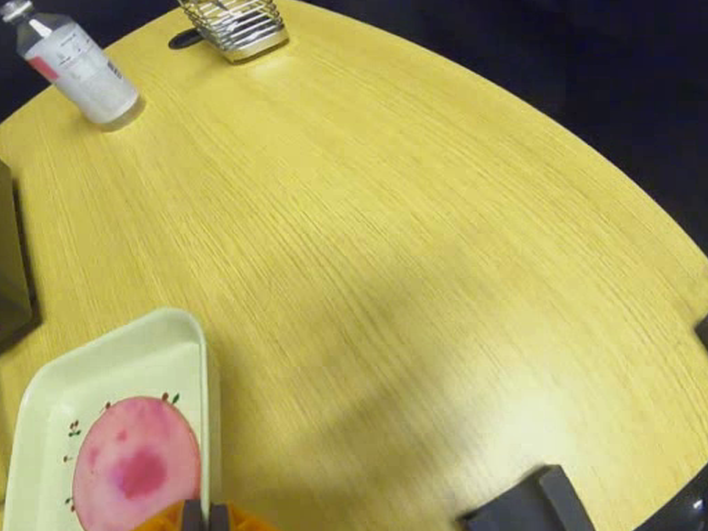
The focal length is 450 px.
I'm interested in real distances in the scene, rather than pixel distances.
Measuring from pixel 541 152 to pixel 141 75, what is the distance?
445 mm

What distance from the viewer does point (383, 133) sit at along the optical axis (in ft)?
1.09

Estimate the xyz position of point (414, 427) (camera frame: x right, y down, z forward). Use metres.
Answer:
(0.034, 0.090, 0.213)

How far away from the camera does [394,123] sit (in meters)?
0.34

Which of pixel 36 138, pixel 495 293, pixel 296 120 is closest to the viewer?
pixel 495 293

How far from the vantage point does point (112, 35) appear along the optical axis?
619mm

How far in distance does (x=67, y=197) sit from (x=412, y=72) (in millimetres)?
346

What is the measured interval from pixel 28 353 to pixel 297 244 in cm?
22.7

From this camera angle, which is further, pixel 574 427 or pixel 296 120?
pixel 296 120

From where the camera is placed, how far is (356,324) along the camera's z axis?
0.820ft

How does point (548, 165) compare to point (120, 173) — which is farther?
point (120, 173)

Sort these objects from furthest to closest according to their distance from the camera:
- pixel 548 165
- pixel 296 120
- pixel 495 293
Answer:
pixel 296 120
pixel 548 165
pixel 495 293

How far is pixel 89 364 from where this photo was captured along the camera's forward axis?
0.21 m

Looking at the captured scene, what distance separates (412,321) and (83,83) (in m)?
0.38

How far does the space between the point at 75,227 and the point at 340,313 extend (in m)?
0.25

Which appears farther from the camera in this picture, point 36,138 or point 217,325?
point 36,138

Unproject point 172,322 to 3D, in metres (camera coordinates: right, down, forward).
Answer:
(-0.085, 0.030, 0.199)

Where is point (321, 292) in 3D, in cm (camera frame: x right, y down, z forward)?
(-1.9, 1.8, 26.5)

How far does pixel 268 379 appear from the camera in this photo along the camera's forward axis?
0.24 m

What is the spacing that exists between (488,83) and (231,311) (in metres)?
0.30

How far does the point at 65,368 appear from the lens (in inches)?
8.15

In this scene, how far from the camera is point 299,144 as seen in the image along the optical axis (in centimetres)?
33.9

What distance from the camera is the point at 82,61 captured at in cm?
32.8
